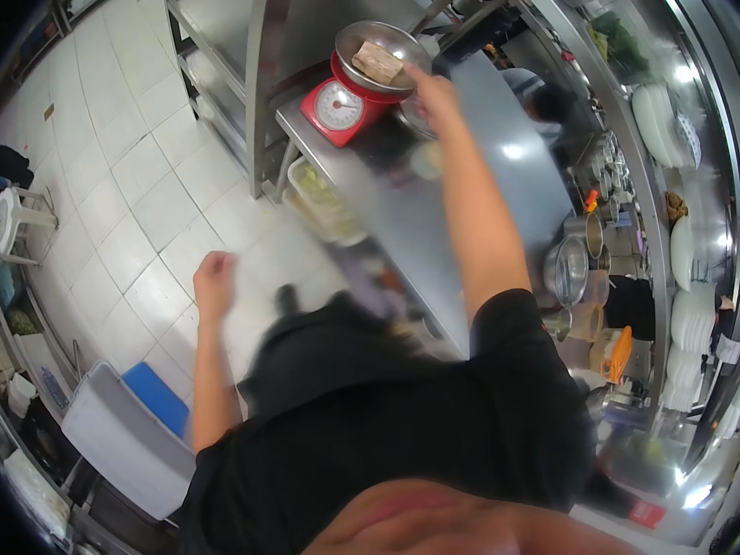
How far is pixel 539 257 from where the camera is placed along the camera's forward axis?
89.9 centimetres

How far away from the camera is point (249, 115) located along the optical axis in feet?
1.678

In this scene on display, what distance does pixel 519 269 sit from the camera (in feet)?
1.086

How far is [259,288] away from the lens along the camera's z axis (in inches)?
52.49

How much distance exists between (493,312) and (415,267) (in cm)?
35.2

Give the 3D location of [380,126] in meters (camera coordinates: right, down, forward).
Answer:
(0.020, -0.350, 0.594)

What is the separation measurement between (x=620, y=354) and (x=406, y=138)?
4.340 feet

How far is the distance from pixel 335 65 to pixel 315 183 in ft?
1.561

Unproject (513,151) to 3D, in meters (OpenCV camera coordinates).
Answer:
(0.503, -0.451, 0.842)

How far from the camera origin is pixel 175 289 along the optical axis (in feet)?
3.727

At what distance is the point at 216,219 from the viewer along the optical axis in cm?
122.0

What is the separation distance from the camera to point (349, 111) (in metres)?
0.498

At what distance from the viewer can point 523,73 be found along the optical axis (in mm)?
915

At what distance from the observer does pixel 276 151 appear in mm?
1103

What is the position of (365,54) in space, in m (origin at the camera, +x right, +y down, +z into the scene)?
(-0.015, -0.385, 0.381)
